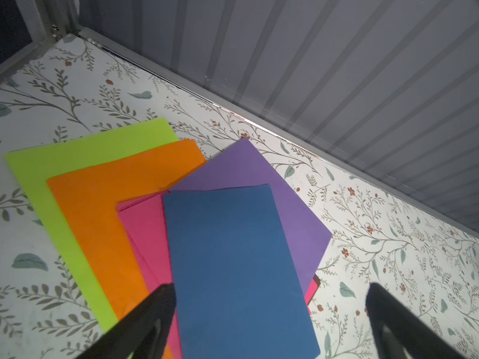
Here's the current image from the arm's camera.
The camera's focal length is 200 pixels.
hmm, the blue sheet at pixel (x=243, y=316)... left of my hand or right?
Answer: left
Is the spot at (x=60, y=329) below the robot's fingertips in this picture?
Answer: yes
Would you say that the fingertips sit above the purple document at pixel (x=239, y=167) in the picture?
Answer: no
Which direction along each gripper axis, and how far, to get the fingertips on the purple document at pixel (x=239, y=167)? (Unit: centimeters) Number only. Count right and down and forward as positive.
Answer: -4, 4, 22
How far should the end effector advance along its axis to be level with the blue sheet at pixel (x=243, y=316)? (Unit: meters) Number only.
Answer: 0.07
